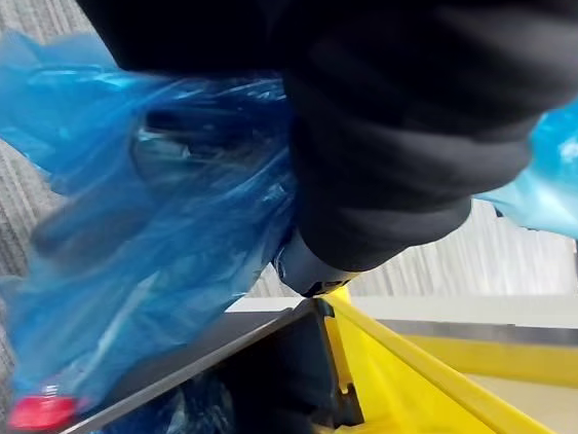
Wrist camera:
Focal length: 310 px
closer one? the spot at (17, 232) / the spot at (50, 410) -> The spot at (50, 410)
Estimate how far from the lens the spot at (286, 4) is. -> Around 0.071 metres
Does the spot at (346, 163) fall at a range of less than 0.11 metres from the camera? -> Yes
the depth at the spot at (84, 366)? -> Around 0.124 metres
